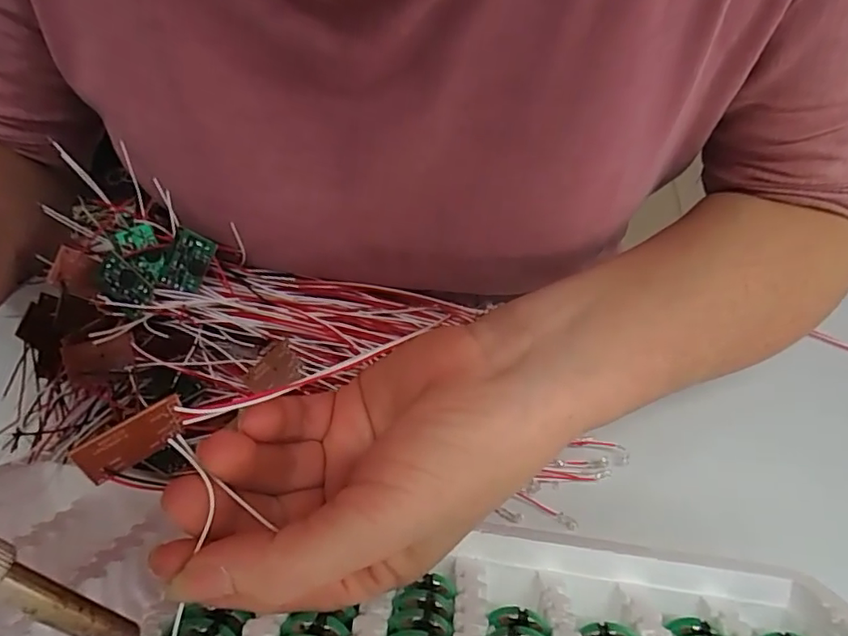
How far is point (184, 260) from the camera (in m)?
0.24
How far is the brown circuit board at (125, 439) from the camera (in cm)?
15.0
